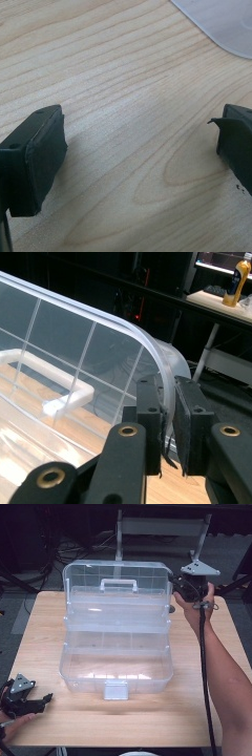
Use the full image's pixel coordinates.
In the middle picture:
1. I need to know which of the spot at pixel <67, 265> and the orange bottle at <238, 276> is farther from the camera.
As for the spot at pixel <67, 265> and the orange bottle at <238, 276>, the farther away is the spot at pixel <67, 265>.
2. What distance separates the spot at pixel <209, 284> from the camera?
The range from the camera to the spot at pixel <209, 284> is 1.345 meters.
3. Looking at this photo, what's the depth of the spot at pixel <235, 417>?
Relative to the camera, the spot at pixel <235, 417> sits at a depth of 1.519 meters.
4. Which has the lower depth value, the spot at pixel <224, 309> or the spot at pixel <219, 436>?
Of the spot at pixel <224, 309> and the spot at pixel <219, 436>, the one in front from the camera's view is the spot at pixel <219, 436>.
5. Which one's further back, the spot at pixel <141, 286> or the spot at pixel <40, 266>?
For the spot at pixel <141, 286> versus the spot at pixel <40, 266>, the deeper object is the spot at pixel <40, 266>.
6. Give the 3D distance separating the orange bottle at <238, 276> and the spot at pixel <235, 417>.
A straight line from the orange bottle at <238, 276> to the spot at pixel <235, 417> would be 0.947 meters long.
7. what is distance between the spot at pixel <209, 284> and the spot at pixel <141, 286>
The actual distance between the spot at pixel <209, 284> and the spot at pixel <141, 286> is close to 0.563 meters.
